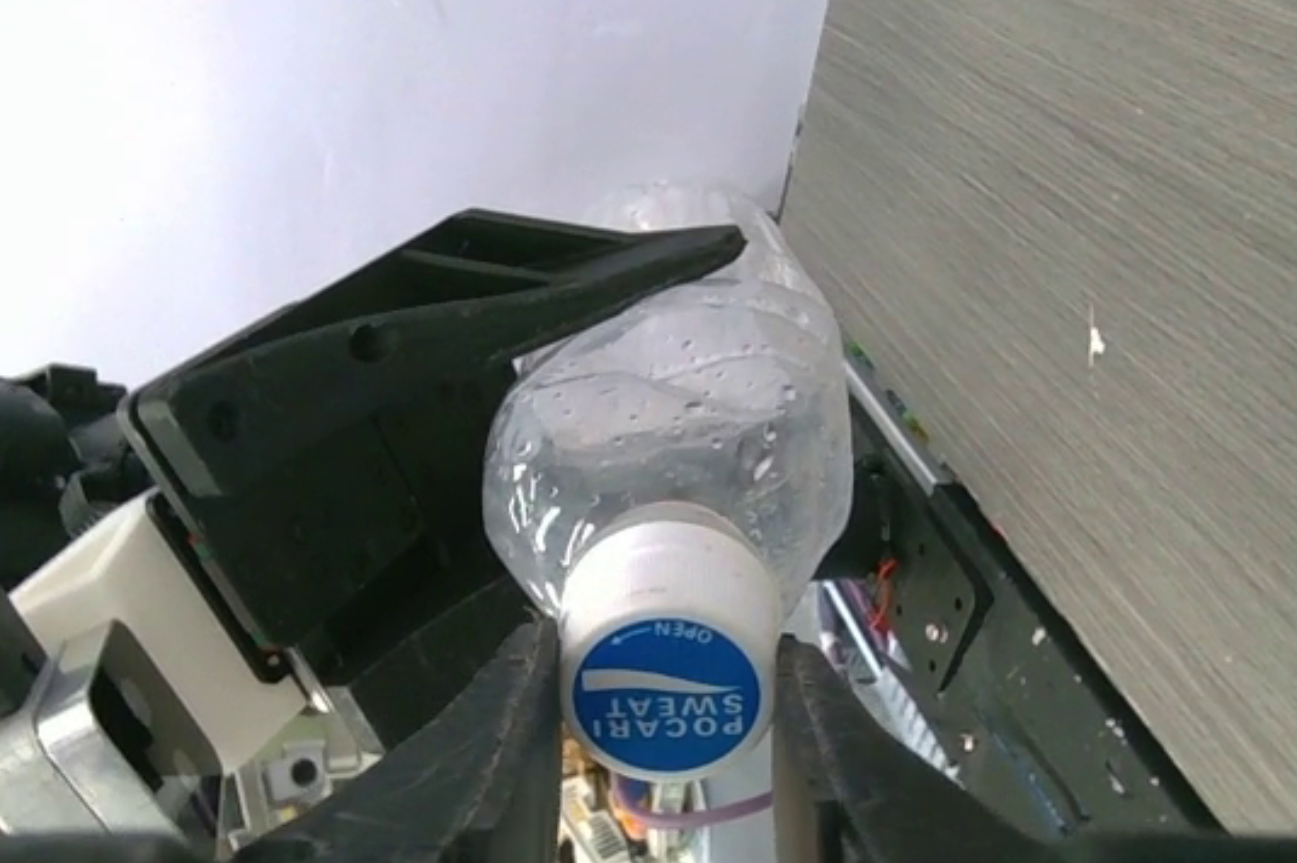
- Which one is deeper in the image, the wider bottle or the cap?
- The wider bottle
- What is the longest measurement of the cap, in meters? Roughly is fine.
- 0.04 meters
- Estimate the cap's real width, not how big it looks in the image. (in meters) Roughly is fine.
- 0.03 meters
